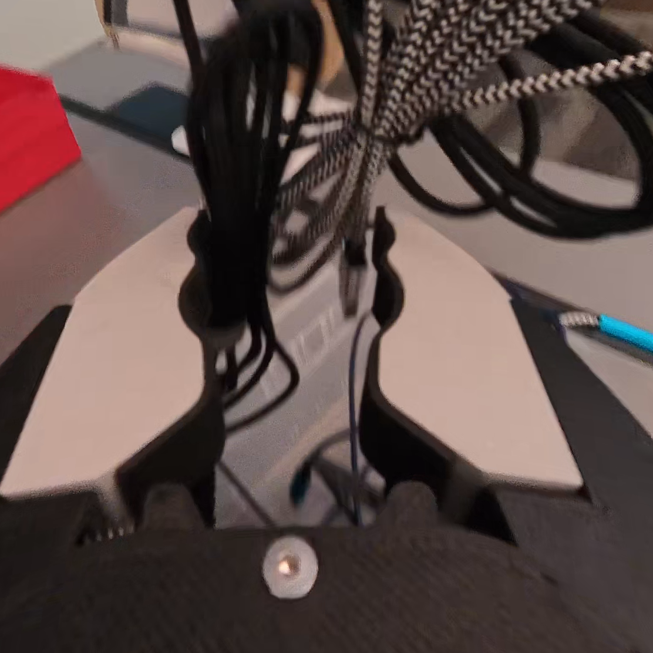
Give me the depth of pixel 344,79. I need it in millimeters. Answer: 498
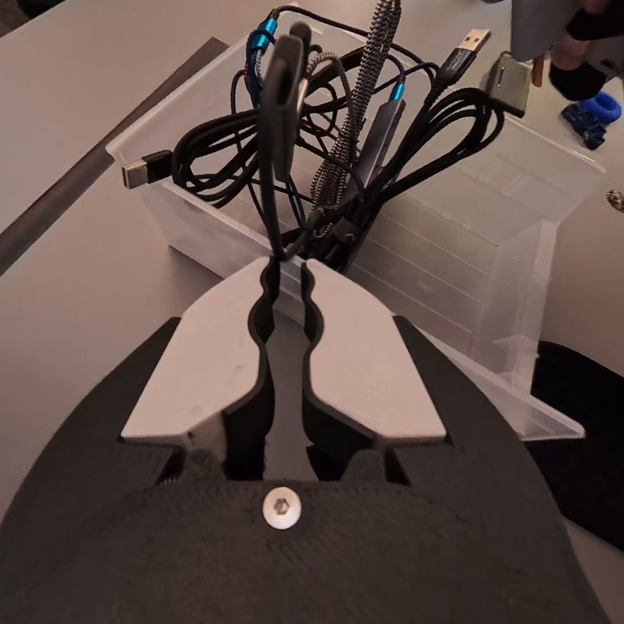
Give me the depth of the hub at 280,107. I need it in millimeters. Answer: 81
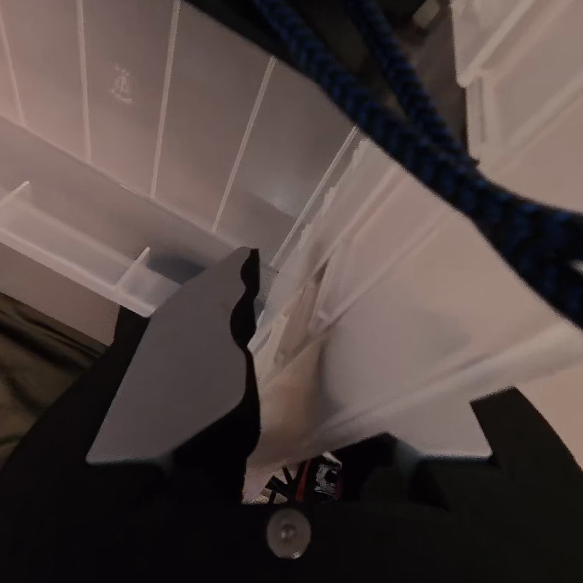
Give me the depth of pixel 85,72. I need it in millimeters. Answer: 145
